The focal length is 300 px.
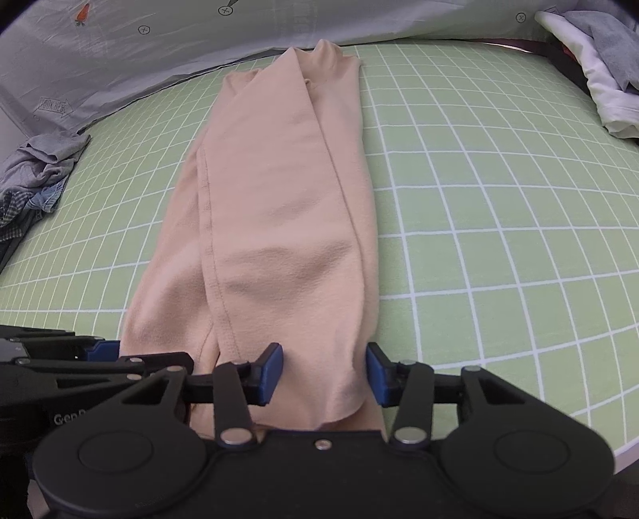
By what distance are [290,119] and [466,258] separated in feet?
0.61

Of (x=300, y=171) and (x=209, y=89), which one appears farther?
(x=209, y=89)

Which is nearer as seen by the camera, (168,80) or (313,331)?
(313,331)

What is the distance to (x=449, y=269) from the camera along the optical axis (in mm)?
184

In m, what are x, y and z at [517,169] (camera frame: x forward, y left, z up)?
(0.221, -0.176, 0.099)

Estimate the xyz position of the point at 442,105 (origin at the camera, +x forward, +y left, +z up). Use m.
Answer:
(0.282, -0.133, 0.196)

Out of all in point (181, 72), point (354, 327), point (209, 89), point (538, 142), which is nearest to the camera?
point (354, 327)

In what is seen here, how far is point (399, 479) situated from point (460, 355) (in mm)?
131

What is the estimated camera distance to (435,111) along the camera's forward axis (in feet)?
0.91

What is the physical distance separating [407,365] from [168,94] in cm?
64.5

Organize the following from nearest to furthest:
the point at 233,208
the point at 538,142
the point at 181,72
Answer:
1. the point at 233,208
2. the point at 538,142
3. the point at 181,72

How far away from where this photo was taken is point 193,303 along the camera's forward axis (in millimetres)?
180

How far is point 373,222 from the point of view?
18.8 cm

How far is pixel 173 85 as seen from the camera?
49.0 centimetres

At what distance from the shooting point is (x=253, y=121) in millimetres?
243

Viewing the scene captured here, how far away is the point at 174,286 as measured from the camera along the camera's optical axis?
17.8 cm

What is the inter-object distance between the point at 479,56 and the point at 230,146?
0.47 meters

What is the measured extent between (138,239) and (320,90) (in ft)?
0.82

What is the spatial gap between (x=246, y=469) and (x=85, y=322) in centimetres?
27.1

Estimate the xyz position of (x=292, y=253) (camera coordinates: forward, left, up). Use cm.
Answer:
(17.0, 1.9, 1.3)

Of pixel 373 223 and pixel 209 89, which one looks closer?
pixel 373 223

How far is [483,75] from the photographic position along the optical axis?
1.066 feet

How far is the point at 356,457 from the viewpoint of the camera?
49 millimetres
